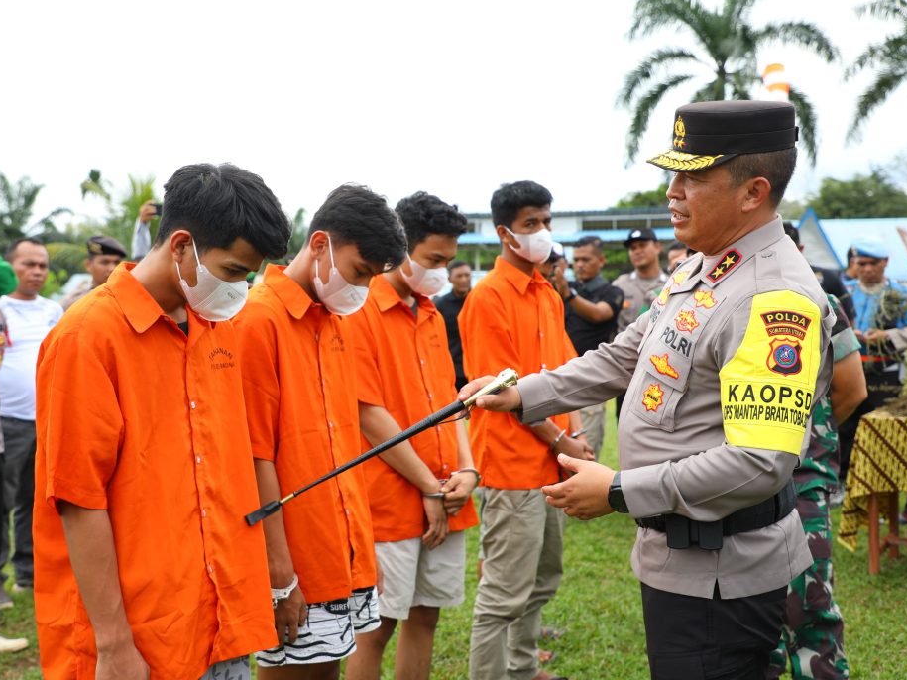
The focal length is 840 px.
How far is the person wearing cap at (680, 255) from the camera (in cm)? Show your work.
Edges: (666, 272), (691, 250)
Physical span ≈ 29.4 cm
Span in the image = sqrt((691 - 666)^2 + (272 - 250)^2) = 33 px
Depth = focal length * physical span / span in the image = 840 * 29.4 / 33 = 748.4 cm
